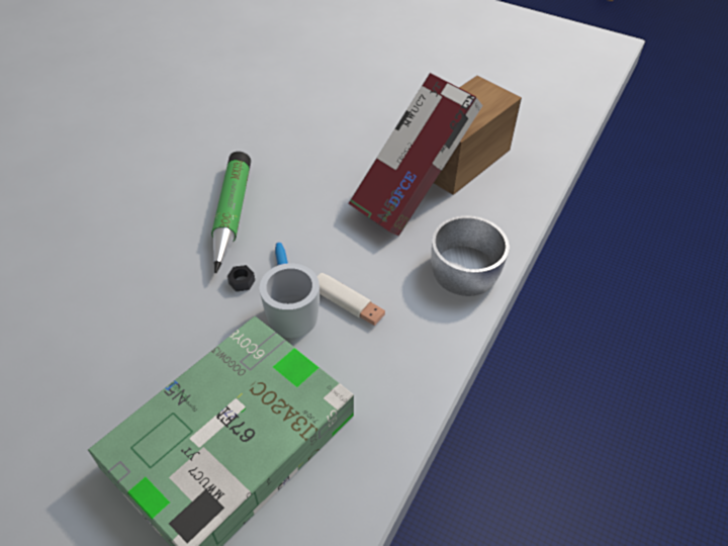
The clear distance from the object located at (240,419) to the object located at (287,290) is 8 mm.
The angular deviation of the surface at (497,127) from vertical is 0 deg.
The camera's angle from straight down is 40 deg.
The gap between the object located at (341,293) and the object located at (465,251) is 45 mm.
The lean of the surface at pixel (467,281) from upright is 3 deg.
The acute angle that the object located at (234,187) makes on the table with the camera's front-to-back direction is 1 deg.
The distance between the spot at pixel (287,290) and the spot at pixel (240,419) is 104 mm.
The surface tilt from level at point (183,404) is 0 deg.
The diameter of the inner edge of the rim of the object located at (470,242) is 47 mm.
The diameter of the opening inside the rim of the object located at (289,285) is 29 mm.
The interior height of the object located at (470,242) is 27 mm.
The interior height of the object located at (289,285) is 26 mm.
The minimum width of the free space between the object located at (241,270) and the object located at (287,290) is 22 mm.
